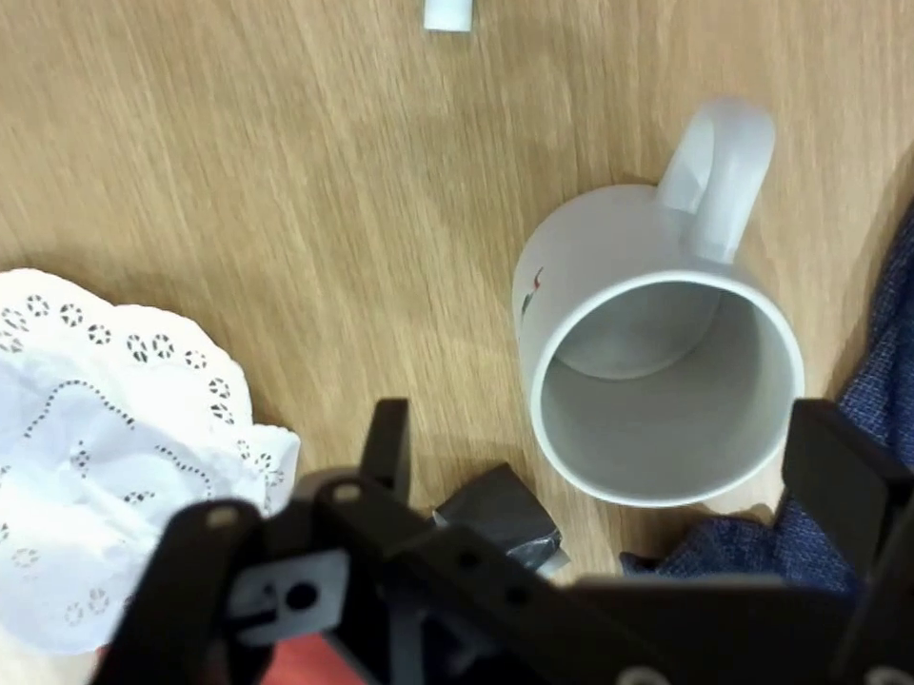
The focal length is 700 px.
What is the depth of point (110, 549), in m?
0.37
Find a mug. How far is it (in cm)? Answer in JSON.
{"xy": [659, 381], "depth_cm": 31.6}
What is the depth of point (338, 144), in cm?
29.7
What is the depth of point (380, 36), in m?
0.28
